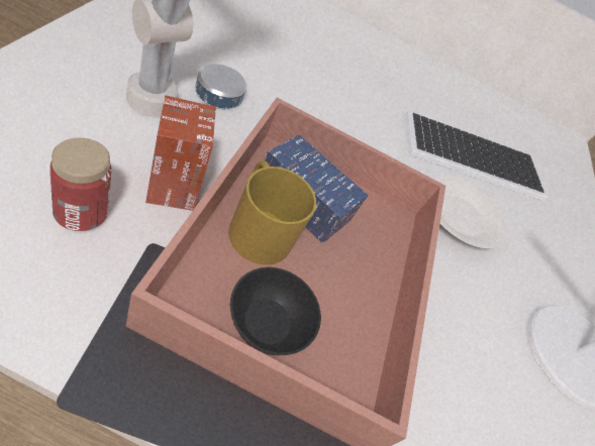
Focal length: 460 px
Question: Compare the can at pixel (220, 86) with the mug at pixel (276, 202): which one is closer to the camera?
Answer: the mug

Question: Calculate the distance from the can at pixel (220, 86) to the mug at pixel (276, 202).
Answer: 248 mm

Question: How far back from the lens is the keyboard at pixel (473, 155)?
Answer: 930 mm

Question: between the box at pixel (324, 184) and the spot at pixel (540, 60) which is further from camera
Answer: the spot at pixel (540, 60)

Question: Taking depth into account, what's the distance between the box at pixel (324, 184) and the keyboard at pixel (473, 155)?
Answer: 428 mm

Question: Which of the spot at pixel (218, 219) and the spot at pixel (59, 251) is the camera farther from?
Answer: the spot at pixel (218, 219)

